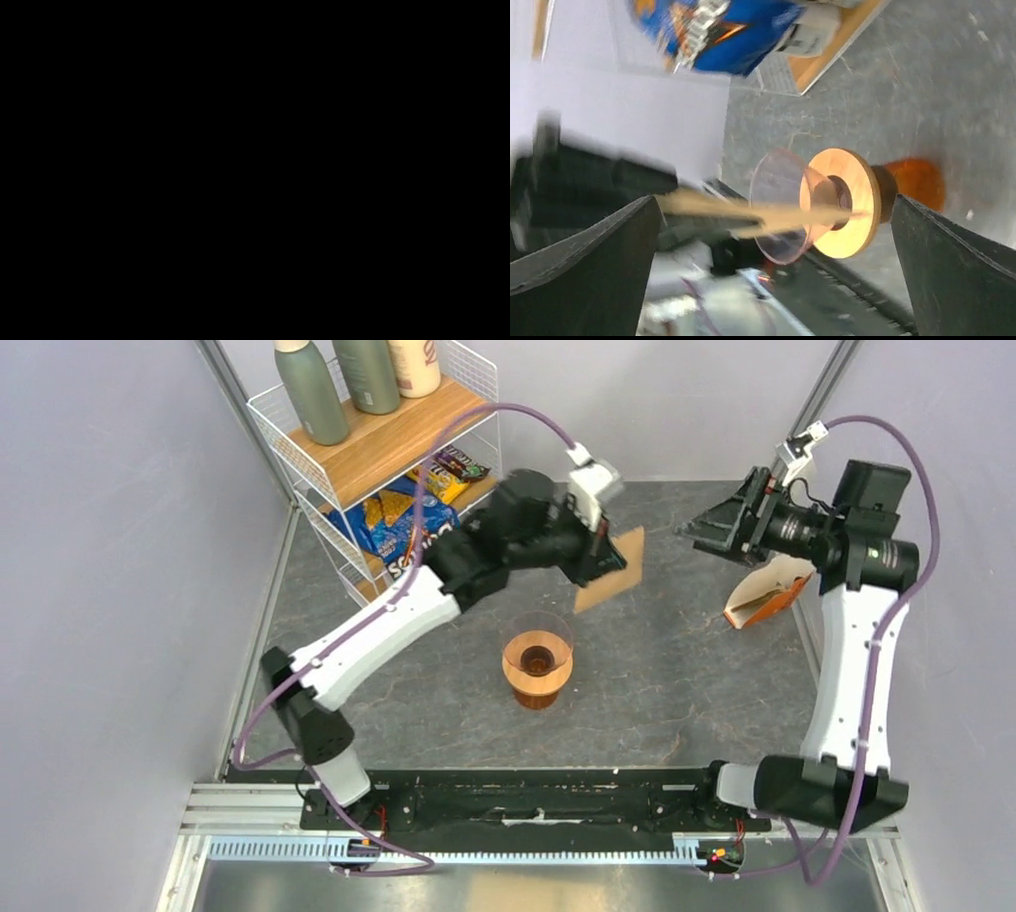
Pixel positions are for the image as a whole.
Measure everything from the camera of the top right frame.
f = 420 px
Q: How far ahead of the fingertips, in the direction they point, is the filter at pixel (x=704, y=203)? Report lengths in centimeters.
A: Depth-wise, along the approach, the filter at pixel (x=704, y=203) lies in front of the fingers by 4.6 cm.
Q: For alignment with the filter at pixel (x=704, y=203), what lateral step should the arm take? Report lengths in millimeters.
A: Measured sideways from the fingers, the position of the filter at pixel (x=704, y=203) is 40 mm left.
